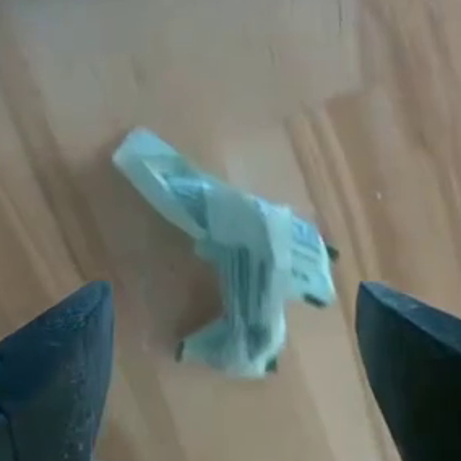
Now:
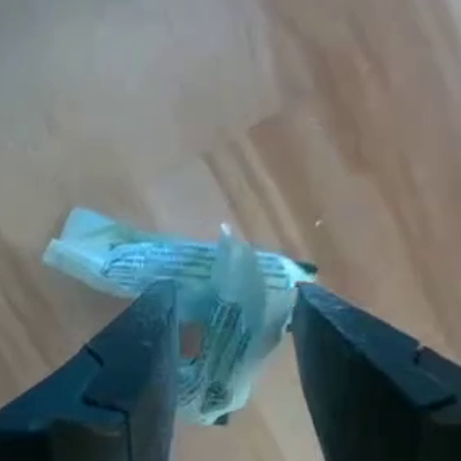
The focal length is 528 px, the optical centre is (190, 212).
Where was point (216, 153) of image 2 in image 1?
[295, 121]
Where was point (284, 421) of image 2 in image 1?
[323, 380]
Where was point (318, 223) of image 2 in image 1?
[379, 196]
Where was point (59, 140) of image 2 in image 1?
[146, 91]
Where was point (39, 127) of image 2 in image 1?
[128, 76]
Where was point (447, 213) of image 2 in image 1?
out of view
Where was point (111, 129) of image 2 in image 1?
[199, 86]
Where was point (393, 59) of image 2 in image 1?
[459, 55]
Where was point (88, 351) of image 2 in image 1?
on the gripper
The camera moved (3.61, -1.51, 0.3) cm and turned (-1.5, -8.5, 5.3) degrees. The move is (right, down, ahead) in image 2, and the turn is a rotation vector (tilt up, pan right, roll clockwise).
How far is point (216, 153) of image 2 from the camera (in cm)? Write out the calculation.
In image 1: (295, 121)
Lens distortion: small
Corrected for the turn = (295, 121) rotated by (1.5, 8.5, -5.3) degrees = (370, 89)
Disparity in x = 370 - 216 = 154 px
Pixels from centre = 370 - 190 = 180 px
Depth = (focal length · move right - pixels from centre · move ahead) / disparity = (528 · 3.61 - 180 · 0.3) / 154 = (1906.08 - 54) / 154 = 1852.08 / 154 = 12.0 cm
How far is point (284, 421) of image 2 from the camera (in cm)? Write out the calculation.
In image 1: (323, 380)
Lens distortion: small
Corrected for the turn = (323, 380) rotated by (1.5, 8.5, -5.3) degrees = (424, 356)
Disparity in x = 424 - 284 = 140 px
Pixels from centre = 424 - 190 = 234 px
Depth = (focal length · move right - pixels from centre · move ahead) / disparity = (528 · 3.61 - 234 · 0.3) / 140 = (1906.08 - 70.2) / 140 = 1835.88 / 140 = 13.1 cm
